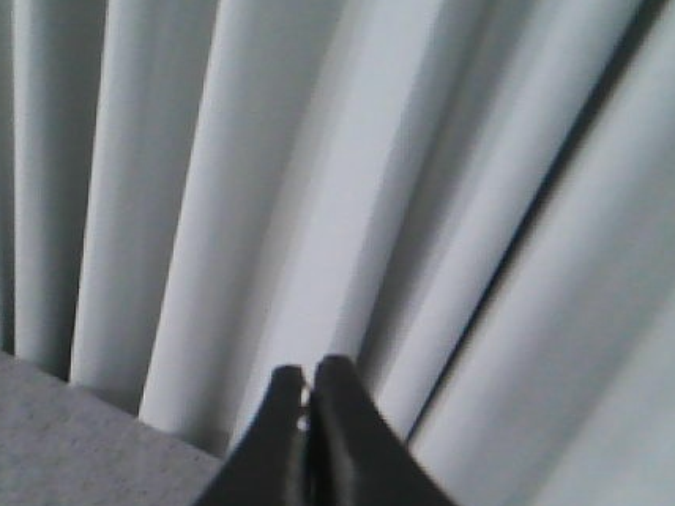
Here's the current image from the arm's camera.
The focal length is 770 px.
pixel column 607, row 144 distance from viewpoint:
49.1 centimeters
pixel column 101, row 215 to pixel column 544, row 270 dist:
36.7 centimeters
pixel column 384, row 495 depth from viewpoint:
7.8 centimeters
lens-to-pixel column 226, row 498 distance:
7.8 centimeters
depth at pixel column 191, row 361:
70.2 centimeters
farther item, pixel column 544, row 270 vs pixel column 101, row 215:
Pixel column 101, row 215
